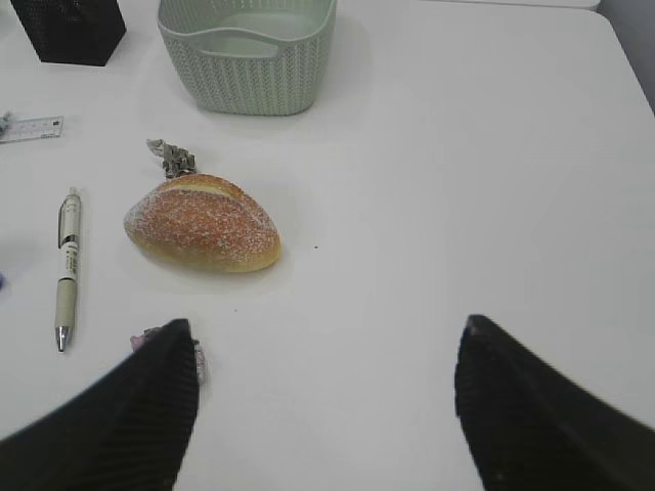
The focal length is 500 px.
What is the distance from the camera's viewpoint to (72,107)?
0.498 m

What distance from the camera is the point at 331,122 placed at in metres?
0.492

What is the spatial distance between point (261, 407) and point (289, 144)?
9.57 inches

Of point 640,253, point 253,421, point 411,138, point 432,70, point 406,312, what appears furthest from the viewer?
point 432,70

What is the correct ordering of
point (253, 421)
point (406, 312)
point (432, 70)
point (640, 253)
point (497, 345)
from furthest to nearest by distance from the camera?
1. point (432, 70)
2. point (640, 253)
3. point (406, 312)
4. point (253, 421)
5. point (497, 345)

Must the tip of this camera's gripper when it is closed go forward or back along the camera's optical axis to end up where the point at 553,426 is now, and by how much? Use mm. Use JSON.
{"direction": "back", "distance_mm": 46}

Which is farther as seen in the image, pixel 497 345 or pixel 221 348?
pixel 221 348

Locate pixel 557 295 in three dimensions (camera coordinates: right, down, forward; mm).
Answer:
(170, 51, 379)

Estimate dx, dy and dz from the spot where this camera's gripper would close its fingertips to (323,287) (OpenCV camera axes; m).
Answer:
(-0.003, 0.021, 0.259)

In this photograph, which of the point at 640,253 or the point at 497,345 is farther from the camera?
the point at 640,253

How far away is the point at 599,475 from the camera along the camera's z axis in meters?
0.062

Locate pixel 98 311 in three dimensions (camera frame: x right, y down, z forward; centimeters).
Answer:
(-16.7, 6.1, 36.5)

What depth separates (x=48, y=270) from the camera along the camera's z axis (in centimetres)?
38.5

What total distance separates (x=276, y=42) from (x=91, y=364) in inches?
10.96

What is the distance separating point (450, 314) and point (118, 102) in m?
0.378

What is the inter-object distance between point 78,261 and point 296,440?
0.217m

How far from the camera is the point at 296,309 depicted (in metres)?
0.368

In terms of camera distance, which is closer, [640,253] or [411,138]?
[640,253]

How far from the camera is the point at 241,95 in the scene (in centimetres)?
46.4

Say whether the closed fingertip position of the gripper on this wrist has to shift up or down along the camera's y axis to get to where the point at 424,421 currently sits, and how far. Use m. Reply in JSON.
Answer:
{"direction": "down", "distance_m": 0.099}

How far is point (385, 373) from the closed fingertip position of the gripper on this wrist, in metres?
0.235

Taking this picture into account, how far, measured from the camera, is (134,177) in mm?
444

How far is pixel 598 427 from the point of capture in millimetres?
74

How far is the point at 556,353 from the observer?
1.154 ft

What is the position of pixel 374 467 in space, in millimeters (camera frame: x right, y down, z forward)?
(27, 146, 306)

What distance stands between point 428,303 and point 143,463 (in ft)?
1.000

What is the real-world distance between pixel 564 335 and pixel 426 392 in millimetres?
111
